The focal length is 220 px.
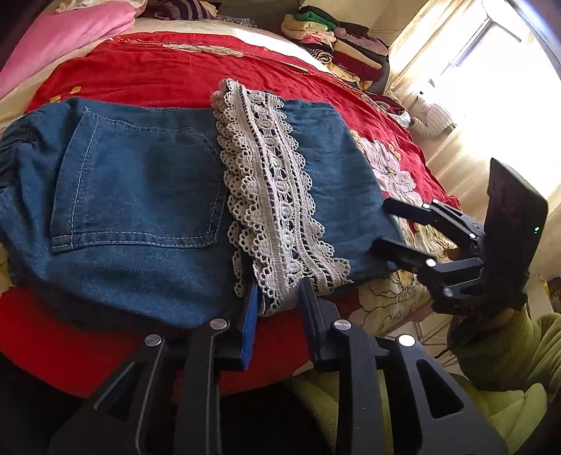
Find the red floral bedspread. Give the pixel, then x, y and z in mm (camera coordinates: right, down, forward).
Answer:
(168, 73), at (-147, -209, 201)

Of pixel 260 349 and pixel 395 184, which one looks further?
pixel 395 184

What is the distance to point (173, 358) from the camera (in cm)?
6.1

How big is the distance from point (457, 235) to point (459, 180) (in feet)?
5.12

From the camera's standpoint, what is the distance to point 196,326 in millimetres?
90

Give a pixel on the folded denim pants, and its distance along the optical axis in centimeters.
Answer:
[147, 196], 10.5 centimeters

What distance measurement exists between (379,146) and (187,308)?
0.39 metres

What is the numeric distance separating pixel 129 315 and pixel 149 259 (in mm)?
29

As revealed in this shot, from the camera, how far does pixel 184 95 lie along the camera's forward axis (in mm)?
191

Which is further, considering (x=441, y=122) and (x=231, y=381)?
(x=441, y=122)

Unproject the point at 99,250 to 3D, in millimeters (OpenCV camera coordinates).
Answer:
(-79, 9, 70)

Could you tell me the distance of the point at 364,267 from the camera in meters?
0.15

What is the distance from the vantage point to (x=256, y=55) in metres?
0.43

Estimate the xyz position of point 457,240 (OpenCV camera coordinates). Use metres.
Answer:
(0.179, 0.011, 0.160)

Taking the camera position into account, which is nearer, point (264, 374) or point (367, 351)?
point (367, 351)

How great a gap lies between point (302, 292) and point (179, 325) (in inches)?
2.46

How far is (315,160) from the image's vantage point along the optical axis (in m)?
0.19

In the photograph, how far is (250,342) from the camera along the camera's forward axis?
0.260 feet

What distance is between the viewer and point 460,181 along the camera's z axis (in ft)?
3.72
